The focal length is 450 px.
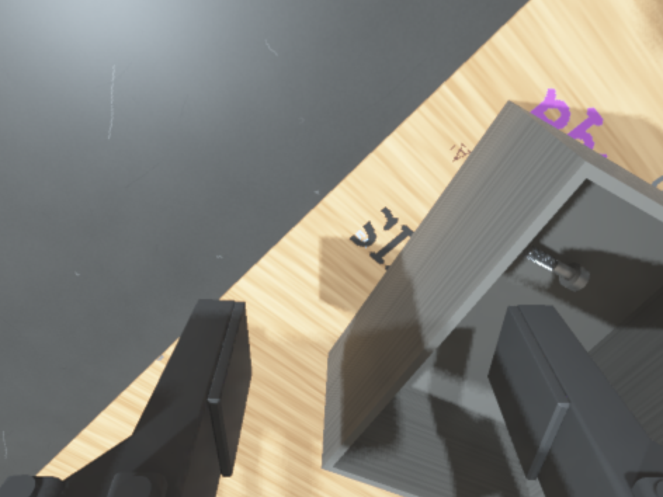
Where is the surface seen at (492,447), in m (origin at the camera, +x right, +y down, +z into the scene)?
(0.057, 0.070, 0.160)

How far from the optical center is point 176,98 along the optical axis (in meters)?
0.117

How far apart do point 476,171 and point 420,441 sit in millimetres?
88

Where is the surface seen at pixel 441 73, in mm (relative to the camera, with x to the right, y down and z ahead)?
(27, -43, 111)

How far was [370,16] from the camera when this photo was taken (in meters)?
0.105

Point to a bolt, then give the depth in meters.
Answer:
(568, 273), 0.129 meters

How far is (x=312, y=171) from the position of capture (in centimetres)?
12.6

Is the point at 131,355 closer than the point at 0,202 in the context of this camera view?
No

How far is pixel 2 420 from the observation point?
0.188 m

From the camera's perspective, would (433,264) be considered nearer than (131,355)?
Yes

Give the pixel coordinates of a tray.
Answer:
(455, 264)

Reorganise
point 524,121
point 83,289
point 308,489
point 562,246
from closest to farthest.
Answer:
point 524,121
point 562,246
point 83,289
point 308,489

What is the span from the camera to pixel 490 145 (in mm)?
111

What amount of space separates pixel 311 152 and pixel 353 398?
0.223 ft

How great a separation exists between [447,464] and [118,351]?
0.120 metres

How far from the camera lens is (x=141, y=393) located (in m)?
0.175

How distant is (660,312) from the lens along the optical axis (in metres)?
0.134

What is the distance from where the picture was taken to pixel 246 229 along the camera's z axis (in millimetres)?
136

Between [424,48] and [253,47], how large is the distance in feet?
0.137
